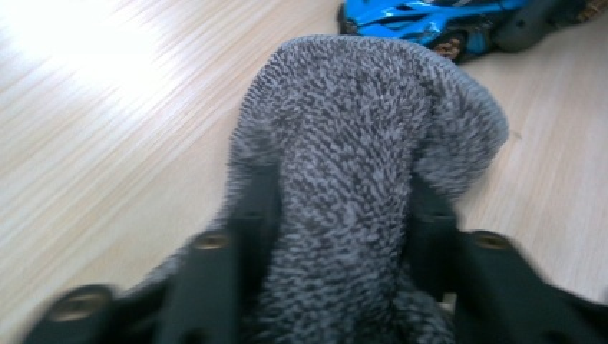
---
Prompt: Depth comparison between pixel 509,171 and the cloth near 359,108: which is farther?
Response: pixel 509,171

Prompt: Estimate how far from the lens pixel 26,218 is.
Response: 0.119 meters

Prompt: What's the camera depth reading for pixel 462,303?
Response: 0.067 meters

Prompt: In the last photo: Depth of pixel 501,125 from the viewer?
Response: 0.098 meters

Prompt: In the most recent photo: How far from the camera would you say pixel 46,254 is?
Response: 0.112 meters

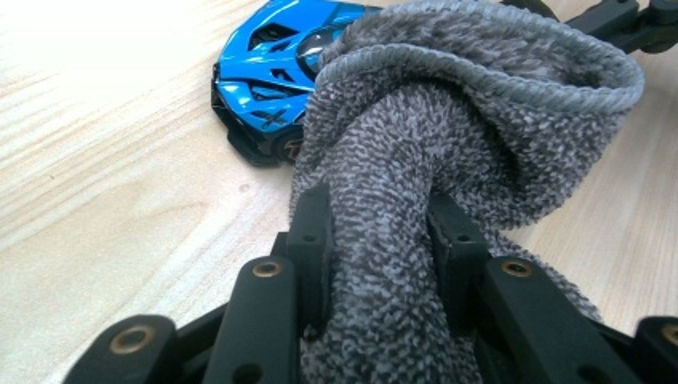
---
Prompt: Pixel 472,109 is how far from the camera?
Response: 0.081 meters

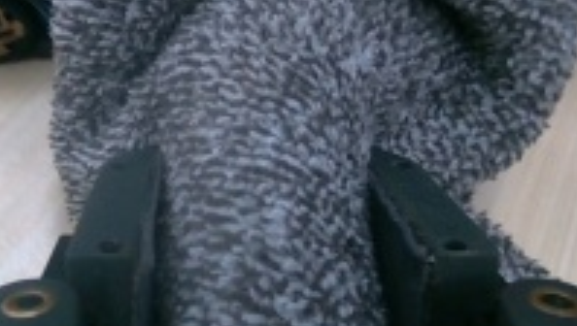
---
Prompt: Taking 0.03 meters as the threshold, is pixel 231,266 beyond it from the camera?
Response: yes

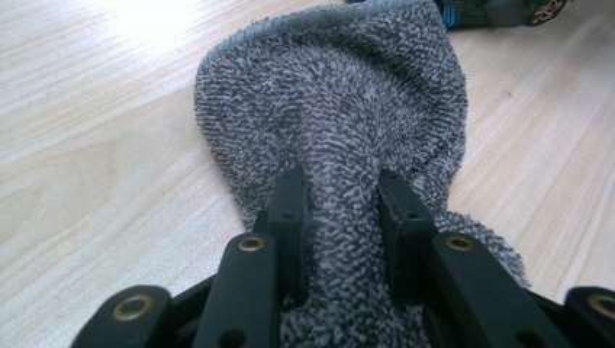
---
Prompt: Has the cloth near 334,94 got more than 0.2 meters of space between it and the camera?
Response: no

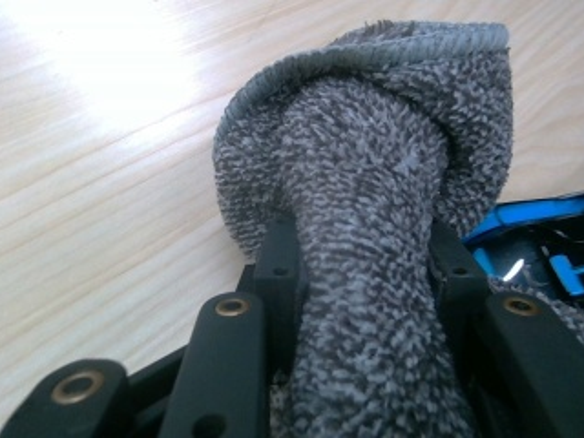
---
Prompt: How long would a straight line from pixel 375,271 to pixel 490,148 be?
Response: 0.044 meters

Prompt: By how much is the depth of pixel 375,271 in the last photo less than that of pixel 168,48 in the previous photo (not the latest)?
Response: 0.090 meters

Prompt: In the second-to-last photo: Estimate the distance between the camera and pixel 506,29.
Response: 0.203 meters

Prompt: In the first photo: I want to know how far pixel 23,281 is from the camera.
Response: 0.107 meters

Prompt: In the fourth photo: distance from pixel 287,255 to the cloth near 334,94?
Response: 0.055 meters

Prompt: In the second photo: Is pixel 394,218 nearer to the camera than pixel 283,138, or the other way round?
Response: pixel 394,218

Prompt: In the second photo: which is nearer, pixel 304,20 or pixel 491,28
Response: pixel 491,28

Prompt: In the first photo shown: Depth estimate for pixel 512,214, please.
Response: 0.114 meters

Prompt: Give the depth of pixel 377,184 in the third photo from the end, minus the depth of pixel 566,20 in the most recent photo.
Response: -0.159 meters

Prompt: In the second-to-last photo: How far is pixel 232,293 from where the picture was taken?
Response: 0.056 meters

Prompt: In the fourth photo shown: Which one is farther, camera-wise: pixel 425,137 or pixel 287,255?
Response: pixel 425,137

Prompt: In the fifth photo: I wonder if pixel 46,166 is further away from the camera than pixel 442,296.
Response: yes

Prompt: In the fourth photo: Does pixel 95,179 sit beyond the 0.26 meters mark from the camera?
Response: no

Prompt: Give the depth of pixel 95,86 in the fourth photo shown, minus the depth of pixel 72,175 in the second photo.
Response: 0.027 meters

